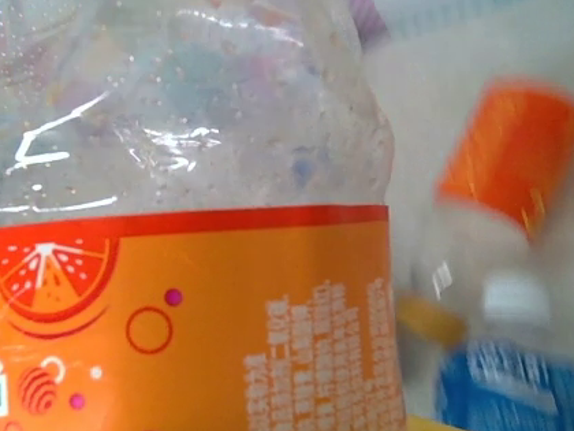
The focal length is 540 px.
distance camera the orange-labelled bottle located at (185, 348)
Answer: 5.5 centimeters
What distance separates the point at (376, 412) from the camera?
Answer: 6.5 centimeters
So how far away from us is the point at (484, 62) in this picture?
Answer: 41.9 centimeters
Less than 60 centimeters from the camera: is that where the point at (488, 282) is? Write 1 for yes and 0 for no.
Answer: 1
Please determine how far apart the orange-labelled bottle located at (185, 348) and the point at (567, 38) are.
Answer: 41.4 centimeters
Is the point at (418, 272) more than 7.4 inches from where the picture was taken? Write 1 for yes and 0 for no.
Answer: 1
